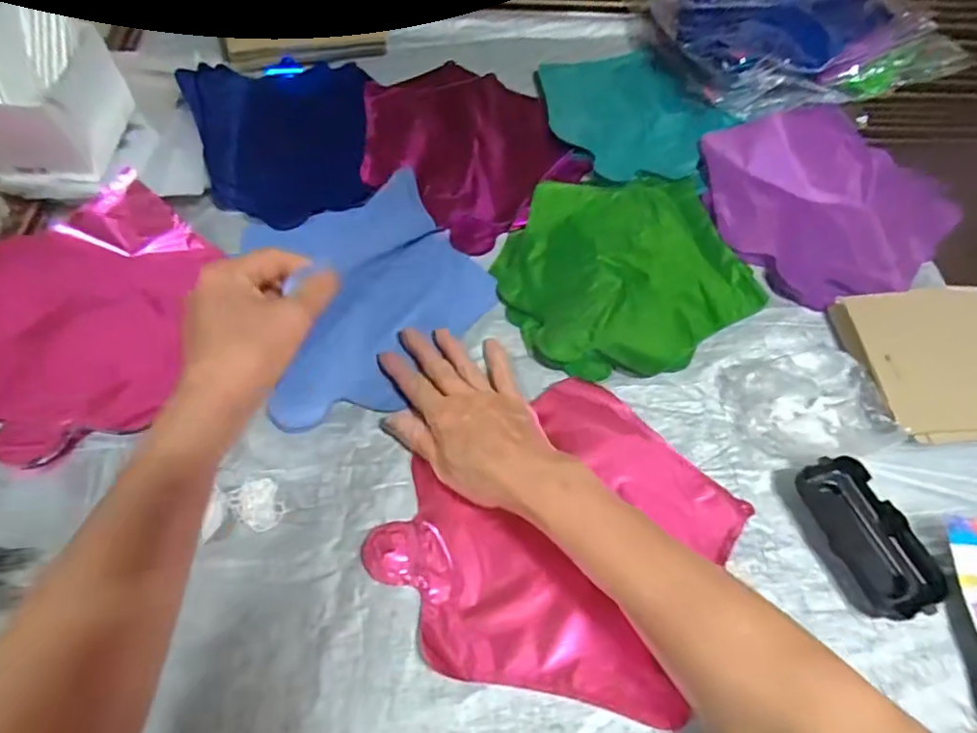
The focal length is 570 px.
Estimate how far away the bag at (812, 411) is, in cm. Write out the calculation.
Opposite edges: (719, 372), (905, 437)
Real size ~ 15.9 cm
Size in the image = sqrt((905 - 719)**2 + (437 - 372)**2) = 197 px
Depth = focal length * real size / size in the image = 570 * 15.9 / 197 = 46.0 cm
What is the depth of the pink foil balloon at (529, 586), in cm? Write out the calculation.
Opposite edges: (410, 463), (726, 559)
Real size ~ 23.6 cm
Size in the image = sqrt((726 - 410)**2 + (559 - 463)**2) = 330 px
Depth = focal length * real size / size in the image = 570 * 23.6 / 330 = 40.8 cm
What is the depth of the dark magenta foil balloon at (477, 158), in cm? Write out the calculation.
Opposite edges: (364, 91), (532, 196)
Real size ~ 21.8 cm
Size in the image = sqrt((532 - 364)**2 + (196 - 91)**2) = 198 px
Depth = focal length * real size / size in the image = 570 * 21.8 / 198 = 62.8 cm
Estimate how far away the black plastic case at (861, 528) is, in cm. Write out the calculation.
Opposite edges: (819, 458), (923, 611)
Real size ~ 13.1 cm
Size in the image = sqrt((923 - 819)**2 + (611 - 458)**2) = 185 px
Depth = focal length * real size / size in the image = 570 * 13.1 / 185 = 40.4 cm
